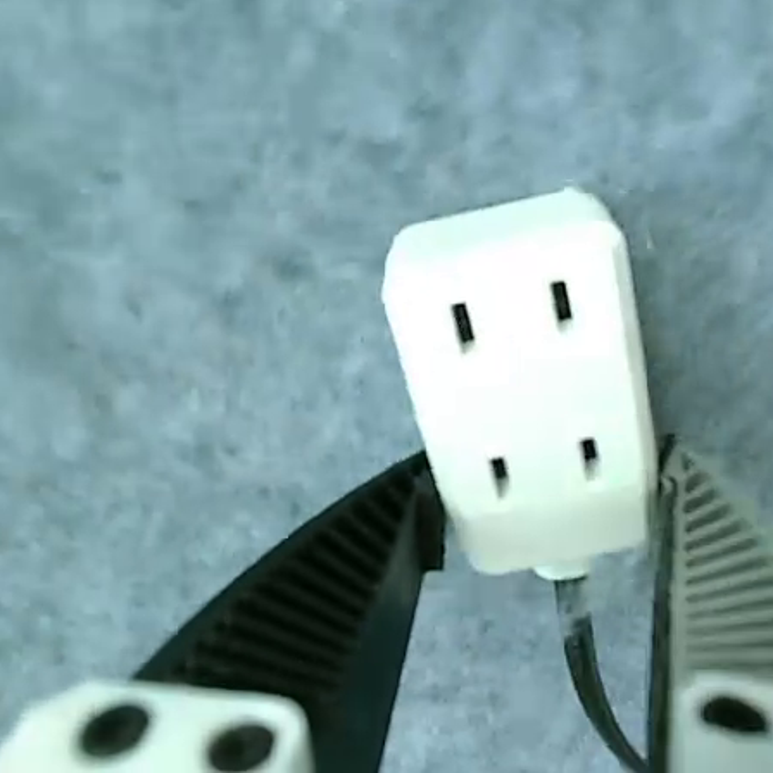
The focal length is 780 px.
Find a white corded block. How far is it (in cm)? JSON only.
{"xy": [509, 297], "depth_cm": 9.6}
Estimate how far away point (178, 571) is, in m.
0.135
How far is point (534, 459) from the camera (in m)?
0.106
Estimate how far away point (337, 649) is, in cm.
8.7
